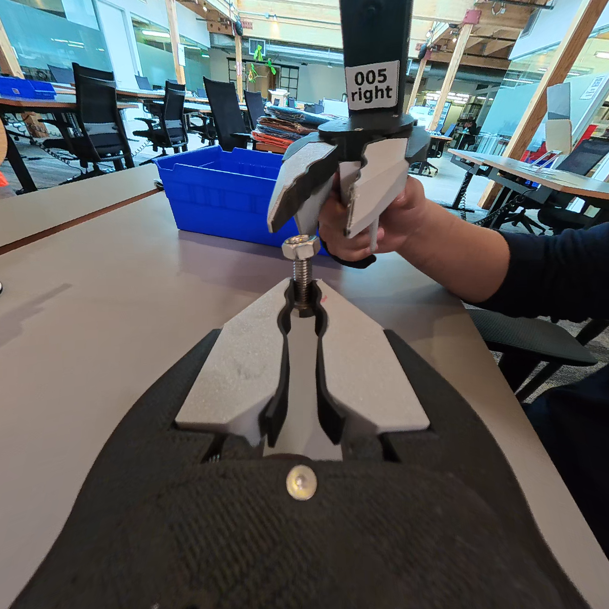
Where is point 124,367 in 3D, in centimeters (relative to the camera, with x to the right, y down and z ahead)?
(-14.7, 5.2, 20.8)

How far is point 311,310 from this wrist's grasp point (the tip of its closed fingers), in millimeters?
25

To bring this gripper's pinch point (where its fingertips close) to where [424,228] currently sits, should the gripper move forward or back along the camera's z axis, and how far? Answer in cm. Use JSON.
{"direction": "forward", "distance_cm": 11.3}

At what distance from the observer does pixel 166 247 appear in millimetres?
372

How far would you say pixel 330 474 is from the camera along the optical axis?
5.1 centimetres

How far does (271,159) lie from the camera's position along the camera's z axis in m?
0.513

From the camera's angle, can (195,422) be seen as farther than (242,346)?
No

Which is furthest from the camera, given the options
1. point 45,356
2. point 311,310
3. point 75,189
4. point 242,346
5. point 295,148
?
point 75,189

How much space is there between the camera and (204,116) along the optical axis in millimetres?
3984

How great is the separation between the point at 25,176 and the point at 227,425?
10.727 ft

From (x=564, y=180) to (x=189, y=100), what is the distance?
17.686 feet

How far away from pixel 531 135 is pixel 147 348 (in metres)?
4.714

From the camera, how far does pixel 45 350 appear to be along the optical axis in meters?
0.213

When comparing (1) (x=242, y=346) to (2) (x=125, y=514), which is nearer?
(2) (x=125, y=514)

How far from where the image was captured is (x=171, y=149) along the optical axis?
3970 mm

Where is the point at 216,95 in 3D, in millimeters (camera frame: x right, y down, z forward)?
(-657, -1558, 1906)

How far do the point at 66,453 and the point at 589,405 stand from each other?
0.441m

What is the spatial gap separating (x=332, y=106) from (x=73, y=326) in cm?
382.0

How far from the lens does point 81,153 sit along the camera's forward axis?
2248 mm

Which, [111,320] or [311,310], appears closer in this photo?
[311,310]

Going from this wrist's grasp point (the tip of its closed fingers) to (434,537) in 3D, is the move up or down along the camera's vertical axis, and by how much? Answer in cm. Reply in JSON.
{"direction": "down", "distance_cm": 5.4}

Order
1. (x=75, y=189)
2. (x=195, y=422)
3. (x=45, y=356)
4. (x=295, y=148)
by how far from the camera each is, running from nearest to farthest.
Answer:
(x=195, y=422) < (x=295, y=148) < (x=45, y=356) < (x=75, y=189)

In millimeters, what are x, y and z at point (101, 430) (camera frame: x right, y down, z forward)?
(-134, 84, 169)

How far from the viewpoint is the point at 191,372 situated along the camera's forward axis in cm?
7.8

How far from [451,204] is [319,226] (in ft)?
14.493

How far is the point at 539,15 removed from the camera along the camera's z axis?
179.88 inches

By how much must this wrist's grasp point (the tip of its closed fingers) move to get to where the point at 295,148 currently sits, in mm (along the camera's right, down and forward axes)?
(-6, -100, 35)
